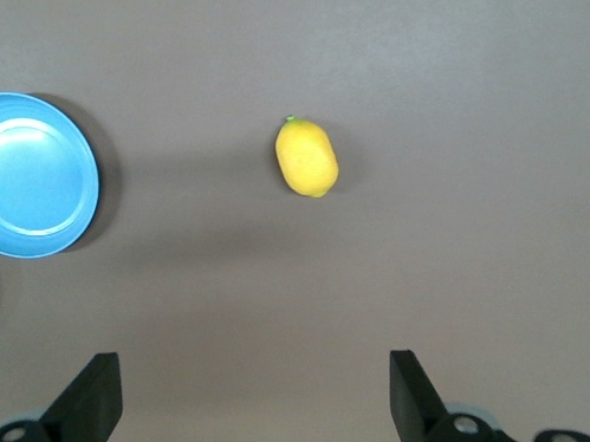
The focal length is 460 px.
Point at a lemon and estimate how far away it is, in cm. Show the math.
Position in the image: (305, 154)
Opposite edges: (292, 116), (319, 197)
Size in the image = √((319 − 292)² + (197 − 116)²) = 85 px
Actual size ≈ 9.1 cm
Distance from the camera = focal length × actual size / size in the image = 460 × 9.1 / 85 = 49.2 cm
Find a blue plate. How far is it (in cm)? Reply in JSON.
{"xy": [14, 162], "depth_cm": 54.8}
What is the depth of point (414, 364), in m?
0.135
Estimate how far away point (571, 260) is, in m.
0.539
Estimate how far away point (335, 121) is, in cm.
52.3
